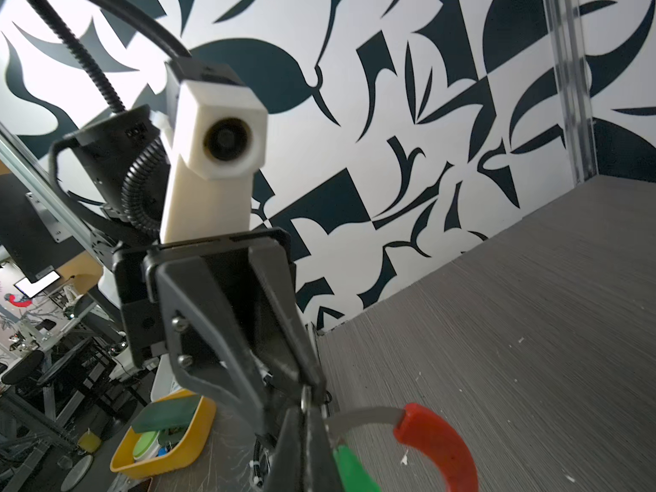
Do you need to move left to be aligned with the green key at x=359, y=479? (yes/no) no
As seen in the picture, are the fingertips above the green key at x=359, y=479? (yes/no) yes
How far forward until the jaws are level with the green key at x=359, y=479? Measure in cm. about 1.2 centimetres
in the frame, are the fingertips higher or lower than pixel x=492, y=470 higher
